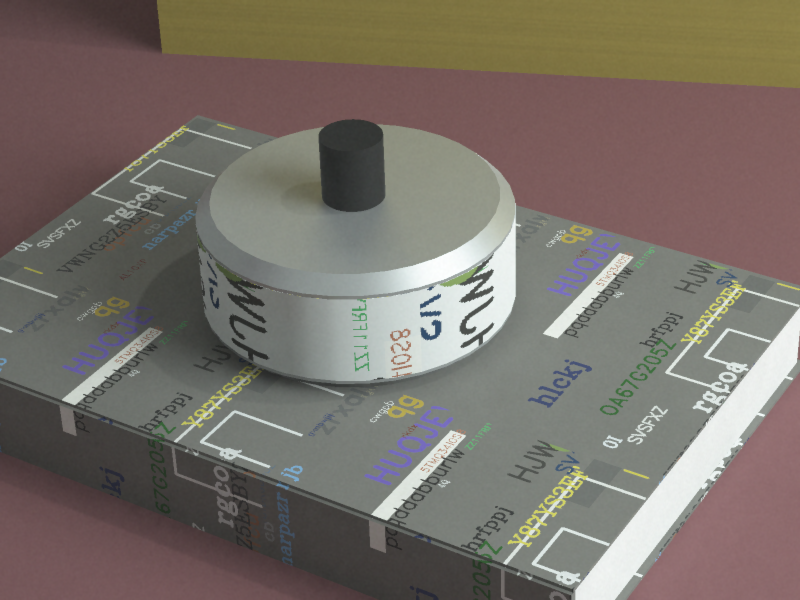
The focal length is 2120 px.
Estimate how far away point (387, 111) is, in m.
0.725
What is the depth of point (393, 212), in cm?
55.4
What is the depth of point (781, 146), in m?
0.697
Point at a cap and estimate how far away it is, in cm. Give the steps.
Pixel: (352, 165)
Edge pixels: (349, 119), (355, 211)
Apparent size = √((355 - 349)² + (211 - 119)²) = 92 px
Actual size ≈ 2.4 cm
Distance = focal length · actual size / apparent size = 2120 · 2.4 / 92 = 55.3 cm
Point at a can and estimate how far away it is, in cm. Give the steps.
Pixel: (359, 267)
Edge pixels: (200, 264), (515, 247)
Apparent size = √((515 - 200)² + (264 - 247)²) = 315 px
Actual size ≈ 8.2 cm
Distance = focal length · actual size / apparent size = 2120 · 8.2 / 315 = 55.2 cm
